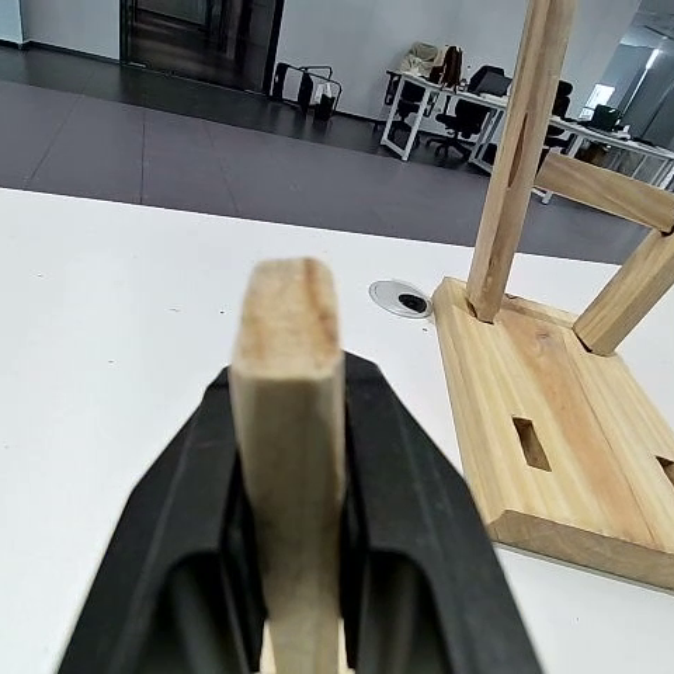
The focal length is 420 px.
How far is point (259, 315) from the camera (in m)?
0.066
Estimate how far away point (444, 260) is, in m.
0.522
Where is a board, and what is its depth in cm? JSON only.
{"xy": [580, 476], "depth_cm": 22.9}
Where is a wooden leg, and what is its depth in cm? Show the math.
Location: (511, 214)
Endpoints: (497, 153), (537, 162)
Apparent size = √((537 − 497)² + (162 − 153)²) = 41 px
Actual size ≈ 2.9 cm
Distance from the camera = focal length × actual size ÷ apparent size = 420 × 2.9 ÷ 41 = 29.7 cm
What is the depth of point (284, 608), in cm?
7.1
